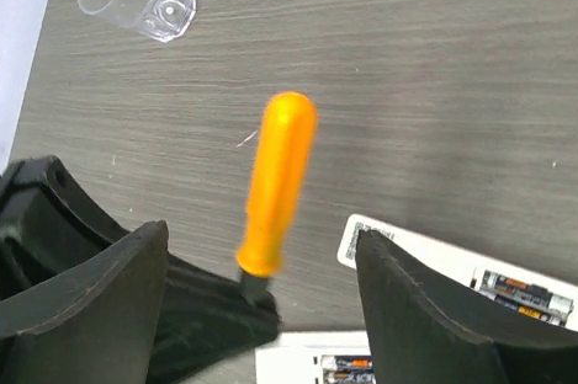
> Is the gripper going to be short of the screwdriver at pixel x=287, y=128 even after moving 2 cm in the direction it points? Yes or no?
yes
